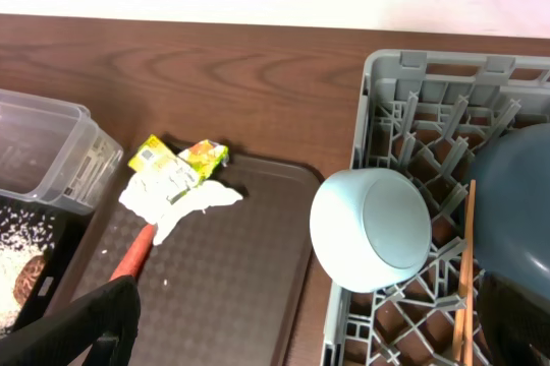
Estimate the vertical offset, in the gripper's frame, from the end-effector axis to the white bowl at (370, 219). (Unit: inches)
down 2.7
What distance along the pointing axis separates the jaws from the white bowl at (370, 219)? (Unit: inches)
6.3
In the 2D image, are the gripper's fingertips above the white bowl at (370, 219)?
no
